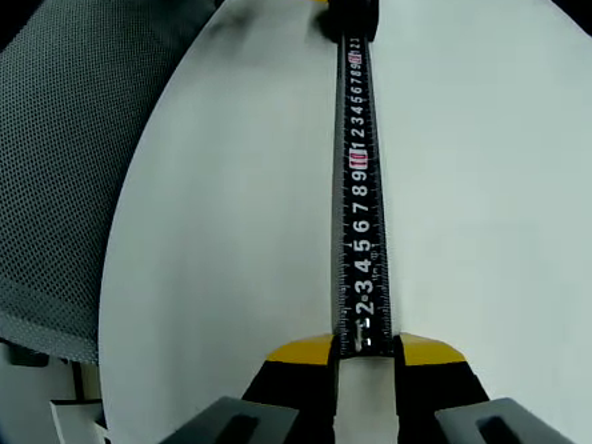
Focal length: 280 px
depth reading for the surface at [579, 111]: 141 millimetres.
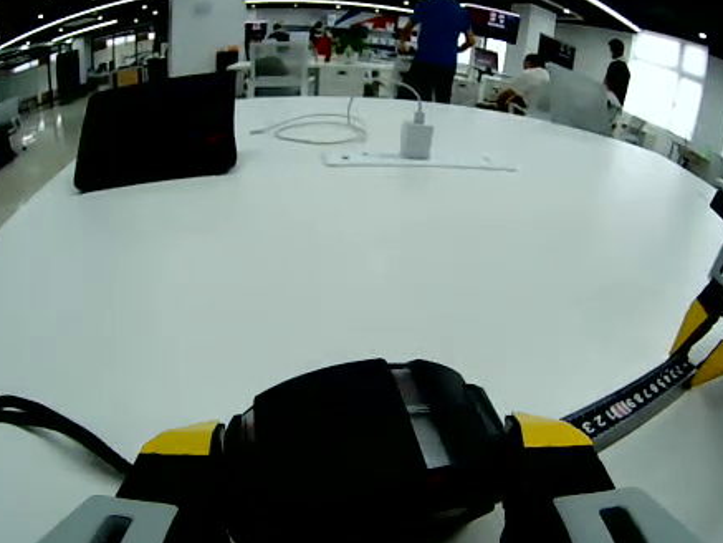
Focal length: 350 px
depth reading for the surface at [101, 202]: 325 millimetres.
